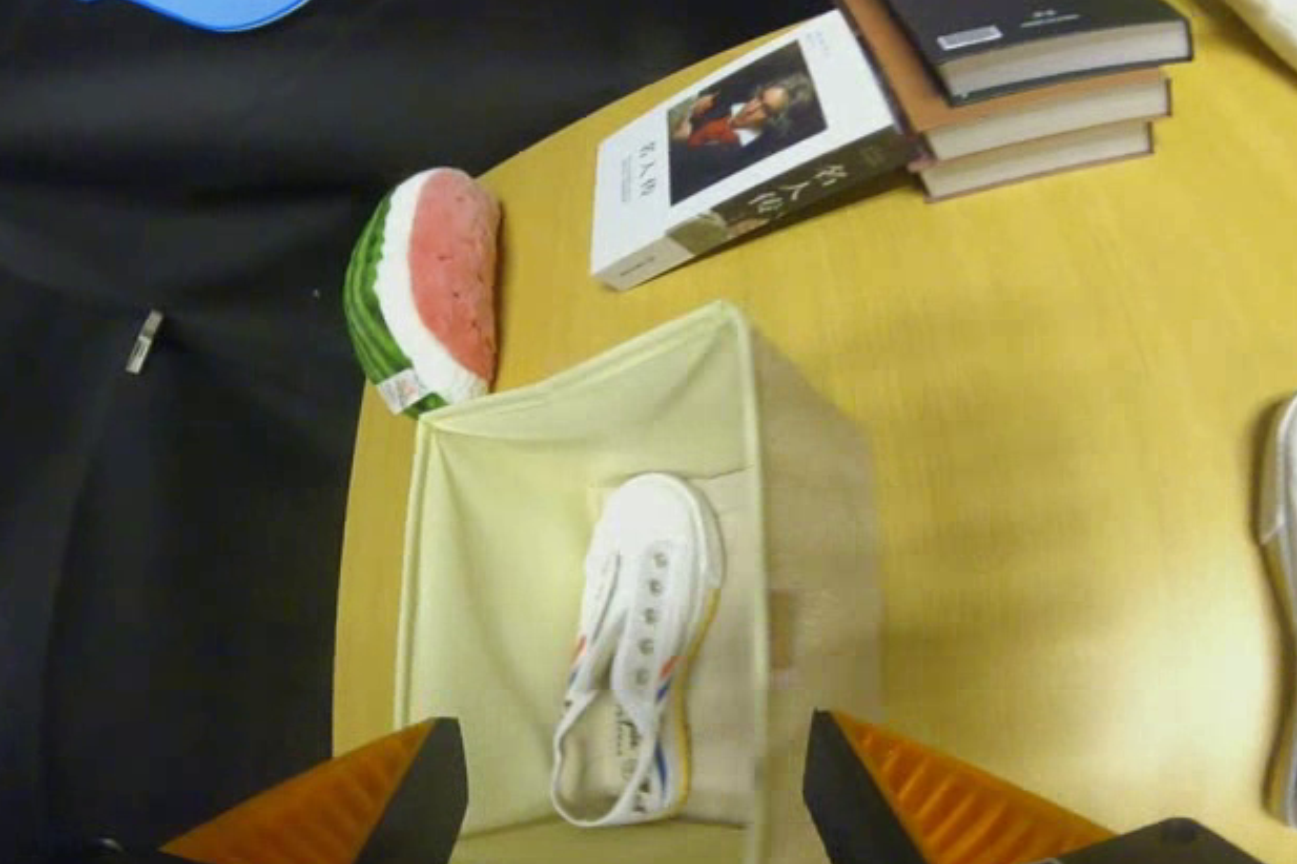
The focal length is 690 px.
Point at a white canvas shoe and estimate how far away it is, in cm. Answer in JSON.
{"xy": [652, 566], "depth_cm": 40.8}
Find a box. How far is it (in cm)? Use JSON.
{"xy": [690, 402], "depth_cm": 32.9}
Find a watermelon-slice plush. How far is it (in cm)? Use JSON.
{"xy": [419, 297], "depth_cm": 56.3}
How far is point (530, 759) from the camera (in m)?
0.370
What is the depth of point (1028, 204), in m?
0.359
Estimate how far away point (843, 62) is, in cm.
38.4
